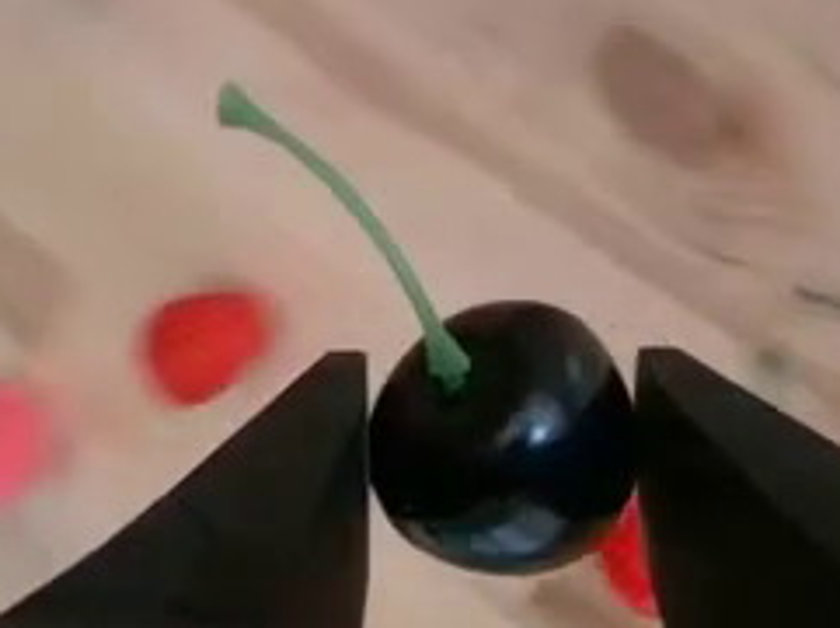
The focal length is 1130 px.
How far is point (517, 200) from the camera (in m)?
0.212
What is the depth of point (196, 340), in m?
0.235
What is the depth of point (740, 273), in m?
0.199
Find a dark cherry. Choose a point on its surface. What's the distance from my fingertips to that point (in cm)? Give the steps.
Where the fingertips would meet: at (518, 396), depth ≈ 10.9 cm
Dark cherry: at (500, 434), depth ≈ 10.2 cm
Forward = object depth - fingertip depth = 10.2 - 10.9 = -0.7 cm
Right of the fingertips ≈ -0.2 cm
Down from the fingertips ≈ 0.2 cm
Distance = √(forward² + right² + down²) = √((-0.7)² + (-0.2)² + 0.2²) = 0.8 cm
